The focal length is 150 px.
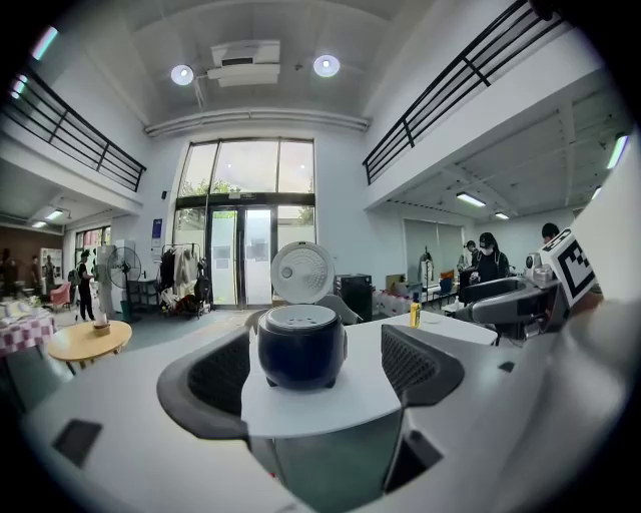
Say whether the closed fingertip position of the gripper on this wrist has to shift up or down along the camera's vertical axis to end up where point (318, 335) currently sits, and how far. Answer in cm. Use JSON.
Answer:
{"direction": "down", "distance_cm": 18.4}

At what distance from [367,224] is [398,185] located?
1599 millimetres

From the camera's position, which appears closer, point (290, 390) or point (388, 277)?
point (290, 390)

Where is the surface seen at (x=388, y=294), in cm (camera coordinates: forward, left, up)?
(346.0, -165.5, -94.6)

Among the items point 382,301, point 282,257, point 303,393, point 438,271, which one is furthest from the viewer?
point 438,271

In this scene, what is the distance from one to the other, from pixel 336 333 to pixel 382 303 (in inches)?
135.52

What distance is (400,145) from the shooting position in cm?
286.0

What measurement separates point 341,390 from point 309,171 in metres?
4.896

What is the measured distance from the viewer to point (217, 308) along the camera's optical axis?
3.645 meters

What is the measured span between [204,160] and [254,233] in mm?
2998

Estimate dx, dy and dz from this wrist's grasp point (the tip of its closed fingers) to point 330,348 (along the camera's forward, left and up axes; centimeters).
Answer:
(31.6, -2.3, -23.3)

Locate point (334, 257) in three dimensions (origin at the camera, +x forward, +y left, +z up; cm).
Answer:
(397.8, -37.2, -4.9)

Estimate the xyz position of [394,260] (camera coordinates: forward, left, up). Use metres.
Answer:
(4.389, -2.268, -0.149)

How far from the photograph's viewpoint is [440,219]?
5.015 metres

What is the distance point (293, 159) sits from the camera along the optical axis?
420.7 centimetres

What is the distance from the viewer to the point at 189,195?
3.495 m

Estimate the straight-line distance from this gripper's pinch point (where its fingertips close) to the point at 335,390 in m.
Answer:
0.523

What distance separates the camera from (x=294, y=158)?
13.830 ft

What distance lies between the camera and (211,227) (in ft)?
12.144

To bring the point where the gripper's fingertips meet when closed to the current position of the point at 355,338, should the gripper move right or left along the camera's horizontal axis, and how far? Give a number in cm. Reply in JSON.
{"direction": "right", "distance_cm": 19.5}

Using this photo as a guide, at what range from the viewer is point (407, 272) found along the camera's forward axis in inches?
178.42

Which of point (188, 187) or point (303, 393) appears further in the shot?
point (188, 187)

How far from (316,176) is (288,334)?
4.409 meters

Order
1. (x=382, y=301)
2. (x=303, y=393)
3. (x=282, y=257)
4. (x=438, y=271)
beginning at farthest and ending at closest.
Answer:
(x=438, y=271) > (x=382, y=301) > (x=282, y=257) > (x=303, y=393)

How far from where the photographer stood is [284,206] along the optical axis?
410.9 centimetres

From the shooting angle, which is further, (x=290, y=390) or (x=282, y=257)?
(x=282, y=257)

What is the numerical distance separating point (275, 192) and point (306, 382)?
14.352 ft
